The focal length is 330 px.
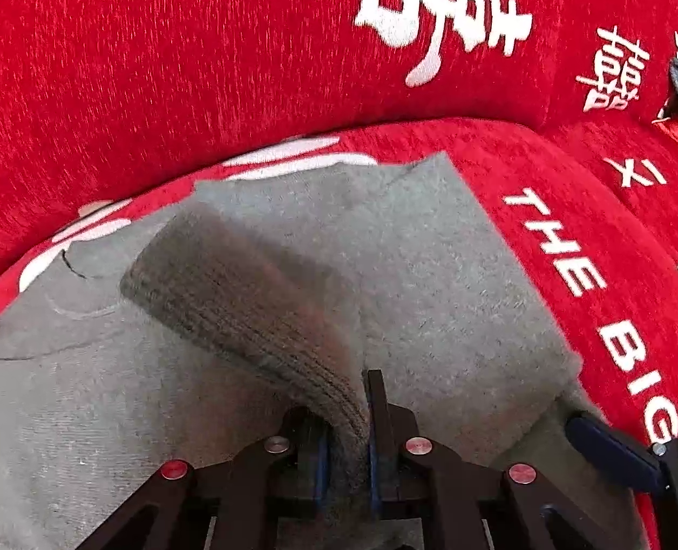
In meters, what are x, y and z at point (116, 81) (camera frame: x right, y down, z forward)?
(-0.147, -0.130, 0.156)

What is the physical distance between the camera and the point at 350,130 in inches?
11.33

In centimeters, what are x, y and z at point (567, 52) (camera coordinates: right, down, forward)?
(26.4, -27.1, 25.7)

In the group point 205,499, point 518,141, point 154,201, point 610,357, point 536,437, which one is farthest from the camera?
point 518,141

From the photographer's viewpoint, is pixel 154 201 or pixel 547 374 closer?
pixel 547 374

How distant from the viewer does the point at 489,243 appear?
17.2 centimetres

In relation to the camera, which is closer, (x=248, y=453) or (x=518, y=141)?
(x=248, y=453)

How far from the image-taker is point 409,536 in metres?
0.09

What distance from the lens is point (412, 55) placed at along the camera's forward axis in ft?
0.71

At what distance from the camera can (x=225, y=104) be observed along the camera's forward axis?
207mm

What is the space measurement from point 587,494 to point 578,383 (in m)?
0.05

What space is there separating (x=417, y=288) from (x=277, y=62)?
0.18 metres

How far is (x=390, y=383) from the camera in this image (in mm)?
132

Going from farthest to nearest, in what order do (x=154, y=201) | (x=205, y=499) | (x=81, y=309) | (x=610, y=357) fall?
(x=154, y=201)
(x=81, y=309)
(x=610, y=357)
(x=205, y=499)

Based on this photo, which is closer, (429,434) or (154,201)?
(429,434)

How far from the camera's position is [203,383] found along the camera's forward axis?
13.5 centimetres

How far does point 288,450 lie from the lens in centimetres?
7.3

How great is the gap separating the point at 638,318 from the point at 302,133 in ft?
0.96

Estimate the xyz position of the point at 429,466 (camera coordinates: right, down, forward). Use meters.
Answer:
(0.021, 0.044, 0.066)

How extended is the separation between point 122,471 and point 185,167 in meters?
0.23

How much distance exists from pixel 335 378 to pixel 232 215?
145 mm

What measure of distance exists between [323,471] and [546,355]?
11.0 centimetres

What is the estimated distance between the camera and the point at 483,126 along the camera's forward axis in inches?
11.60
